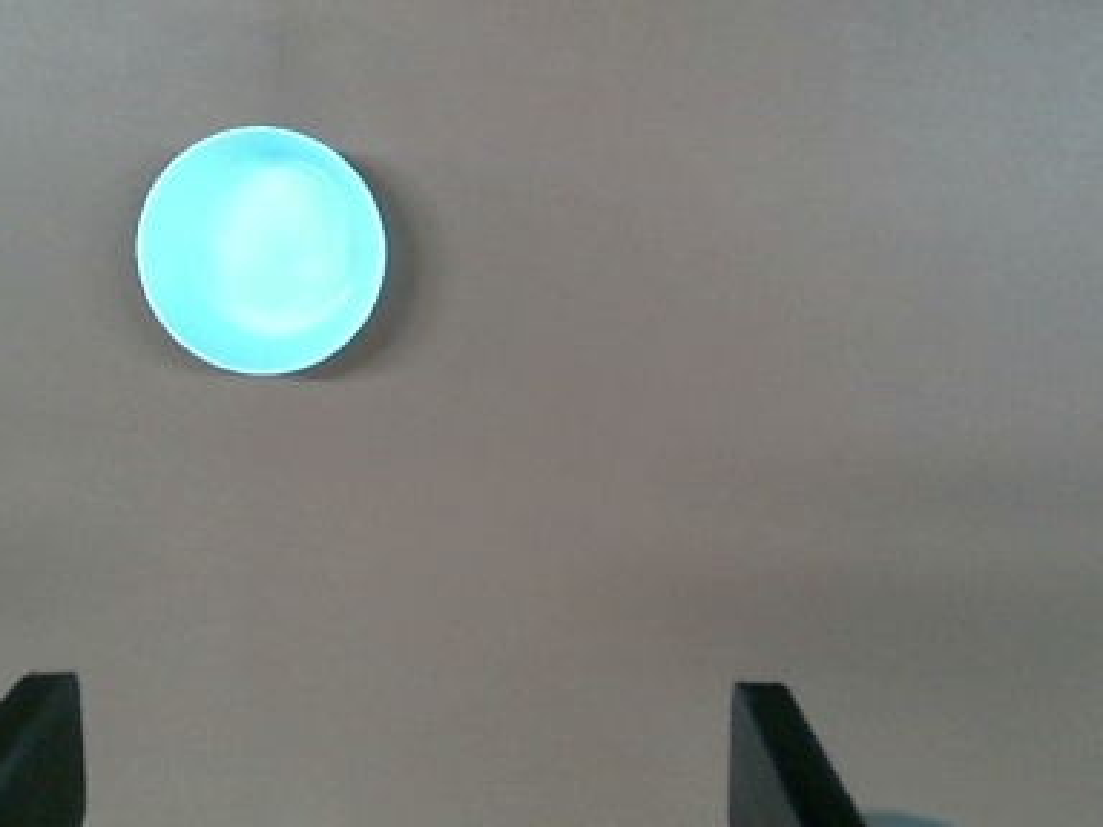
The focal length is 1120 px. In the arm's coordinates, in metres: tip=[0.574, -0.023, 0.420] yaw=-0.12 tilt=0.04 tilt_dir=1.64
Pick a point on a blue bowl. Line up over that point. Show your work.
Blue bowl: at (262, 239)
Spot straight below the gripper: (468, 359)
Gap right in the picture ≈ -0.104 m
Gap up in the picture ≈ 0.064 m
Picture right, in the arm's axes = (cos(yaw), sin(yaw)) = (cos(-0.12), sin(-0.12)) = (0.993, -0.120)
Picture up, in the arm's axes = (-sin(yaw), cos(yaw)) = (0.120, 0.993)
Move = gap right × picture right + gap up × picture up = -0.104 × (0.993, -0.120) + 0.064 × (0.120, 0.993) = (-0.096, 0.076) m
Target = tip + move = (0.574, -0.023) + (-0.096, 0.076) = (0.478, 0.053) m
Distance to move = √((-0.096)² + 0.076²) = 0.122 m
Already lined up (within 0.02 m)? 0.122 ≥ 0.02, so no
